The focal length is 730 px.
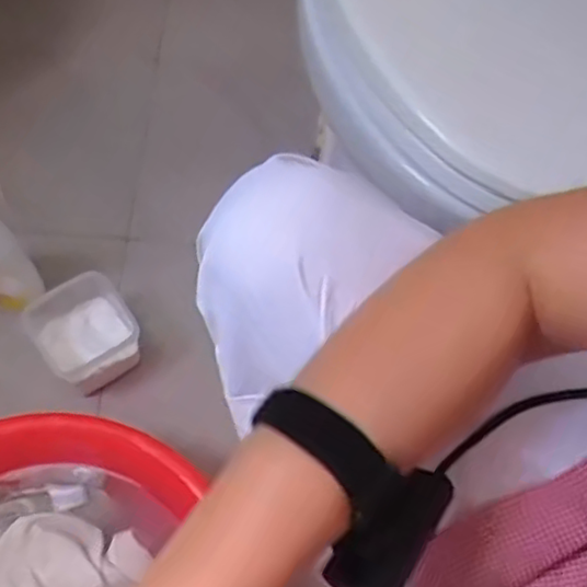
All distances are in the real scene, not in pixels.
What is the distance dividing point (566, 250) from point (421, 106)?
23.8 cm

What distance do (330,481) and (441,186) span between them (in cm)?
28.6

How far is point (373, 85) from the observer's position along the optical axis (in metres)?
0.518

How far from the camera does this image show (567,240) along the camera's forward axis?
0.289 meters

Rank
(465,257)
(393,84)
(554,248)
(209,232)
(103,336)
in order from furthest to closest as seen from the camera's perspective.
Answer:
(103,336) > (393,84) > (209,232) > (465,257) > (554,248)

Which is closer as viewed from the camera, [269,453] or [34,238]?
[269,453]

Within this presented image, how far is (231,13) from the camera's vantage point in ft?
3.766

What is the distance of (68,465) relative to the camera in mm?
710

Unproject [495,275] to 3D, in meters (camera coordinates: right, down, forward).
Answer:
(0.084, -0.007, 0.310)

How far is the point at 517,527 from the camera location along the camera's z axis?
15.38 inches

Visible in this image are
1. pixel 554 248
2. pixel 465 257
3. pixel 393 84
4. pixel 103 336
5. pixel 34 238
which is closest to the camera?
pixel 554 248

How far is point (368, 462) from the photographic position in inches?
11.77

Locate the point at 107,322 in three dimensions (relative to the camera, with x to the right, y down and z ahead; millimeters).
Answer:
(-214, 34, 826)

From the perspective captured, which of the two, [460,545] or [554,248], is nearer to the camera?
[554,248]

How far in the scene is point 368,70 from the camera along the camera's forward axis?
51.3 centimetres

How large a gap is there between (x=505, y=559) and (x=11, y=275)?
0.609 metres

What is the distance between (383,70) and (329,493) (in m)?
0.318

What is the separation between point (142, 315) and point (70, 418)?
0.650 feet

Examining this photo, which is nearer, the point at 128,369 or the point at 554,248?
the point at 554,248

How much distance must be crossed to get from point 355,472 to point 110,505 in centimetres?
48.0

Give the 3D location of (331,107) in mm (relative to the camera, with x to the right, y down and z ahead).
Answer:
(31, -153, 611)

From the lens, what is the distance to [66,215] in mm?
908

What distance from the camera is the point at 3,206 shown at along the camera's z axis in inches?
35.49
